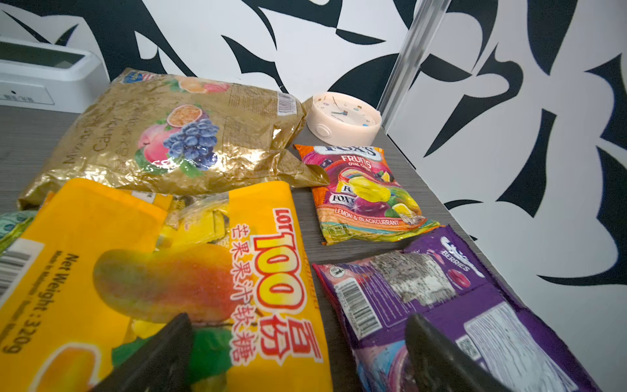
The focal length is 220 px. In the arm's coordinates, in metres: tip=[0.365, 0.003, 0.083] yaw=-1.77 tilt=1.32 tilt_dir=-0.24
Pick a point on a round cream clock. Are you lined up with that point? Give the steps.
Round cream clock: at (342, 119)
Going straight down, the gripper lands at: (302, 327)
Offset right in the image ≈ 0.065 m
Offset up in the image ≈ 0.308 m
Image right, in the arm's axes = (cos(yaw), sin(yaw)) = (cos(-1.77), sin(-1.77)) = (-0.198, -0.980)
Image up, in the arm's axes = (-sin(yaw), cos(yaw)) = (0.980, -0.198)
Move = offset right × image right + offset up × image up = 0.065 × (-0.198, -0.980) + 0.308 × (0.980, -0.198) = (0.289, -0.125) m
Target = tip + move = (0.365, 0.003) + (0.289, -0.125) = (0.654, -0.122) m
Length of the move = √(0.289² + (-0.125)²) = 0.315 m
Lined up (within 0.02 m)? 0.315 ≥ 0.02, so no
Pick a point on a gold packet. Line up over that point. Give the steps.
Gold packet: at (176, 135)
Going straight down, the gripper lands at: (302, 327)
Offset right in the image ≈ -0.112 m
Offset up in the image ≈ 0.135 m
Image right, in the arm's axes = (cos(yaw), sin(yaw)) = (cos(-1.77), sin(-1.77)) = (-0.198, -0.980)
Image up, in the arm's axes = (-sin(yaw), cos(yaw)) = (0.980, -0.198)
Move = offset right × image right + offset up × image up = -0.112 × (-0.198, -0.980) + 0.135 × (0.980, -0.198) = (0.154, 0.083) m
Target = tip + move = (0.365, 0.003) + (0.154, 0.083) = (0.519, 0.086) m
Length of the move = √(0.154² + 0.083²) = 0.175 m
Lined up to begin with (within 0.02 m)? 0.175 ≥ 0.02, so no
